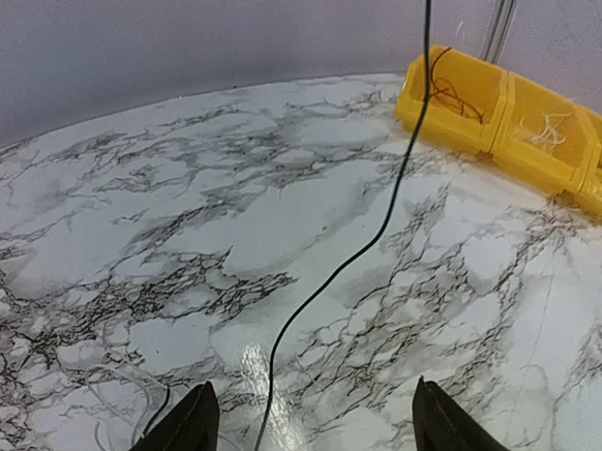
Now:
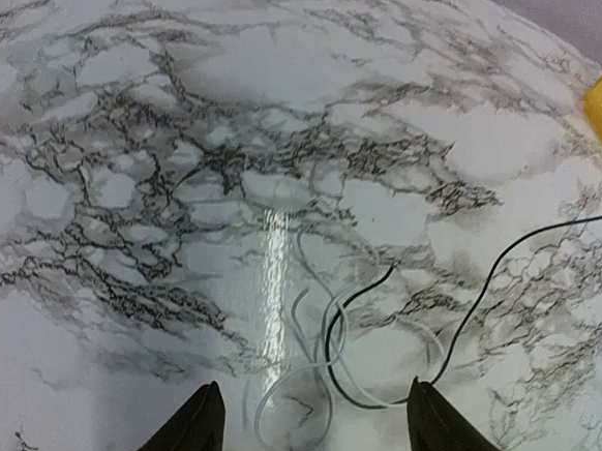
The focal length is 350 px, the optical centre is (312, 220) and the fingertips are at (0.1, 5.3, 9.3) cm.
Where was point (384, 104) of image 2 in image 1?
[159, 245]
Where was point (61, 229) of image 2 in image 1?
out of view
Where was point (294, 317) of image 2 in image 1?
[110, 449]
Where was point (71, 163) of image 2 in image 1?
out of view
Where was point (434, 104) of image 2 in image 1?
[208, 221]
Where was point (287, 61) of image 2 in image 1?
[79, 244]
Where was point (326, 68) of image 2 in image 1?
[109, 236]
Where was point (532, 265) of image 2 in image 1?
[353, 321]
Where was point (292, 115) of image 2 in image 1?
[85, 289]
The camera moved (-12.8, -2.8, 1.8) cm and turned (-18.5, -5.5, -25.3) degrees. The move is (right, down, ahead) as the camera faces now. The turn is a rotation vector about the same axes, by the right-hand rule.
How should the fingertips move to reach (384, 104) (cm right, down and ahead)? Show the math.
Same point in image 1: (159, 245)
Lens distortion: too large to triangulate
Depth ≈ 23.7 cm
Right of the camera ≈ 5.1 cm
Down from the camera ≈ -8.3 cm
From the fingertips = (right, down, depth) − fingertips = (5.1, -8.3, 23.7) − (0.1, 5.3, 9.3) = (5.0, -13.6, 14.4) cm
Between the fingers? no
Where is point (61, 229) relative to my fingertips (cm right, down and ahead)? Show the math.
Same point in image 1: out of view, so can't triangulate
Depth ≈ 15.5 cm
Right of the camera ≈ -13.5 cm
Down from the camera ≈ 0.4 cm
From the fingertips = (right, down, depth) − fingertips = (-13.5, 0.4, 15.5) − (0.1, 5.3, 9.3) = (-13.6, -4.9, 6.2) cm
Between the fingers? no
